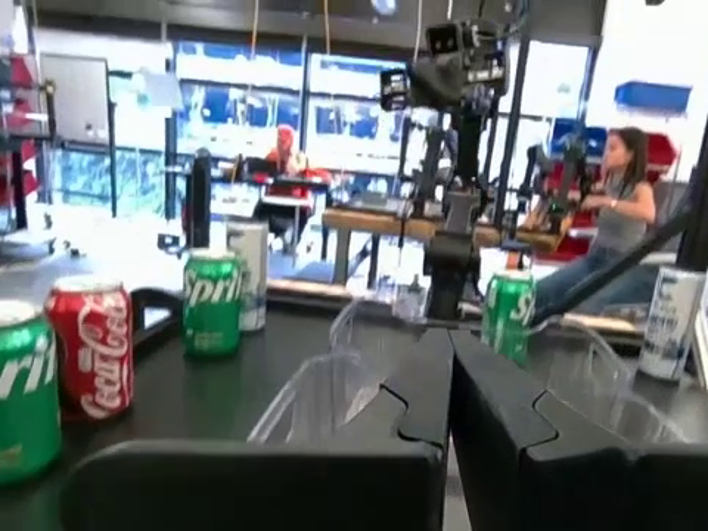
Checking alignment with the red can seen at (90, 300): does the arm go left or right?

left

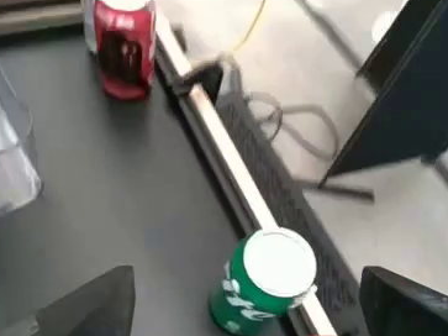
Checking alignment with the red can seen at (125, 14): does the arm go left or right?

left

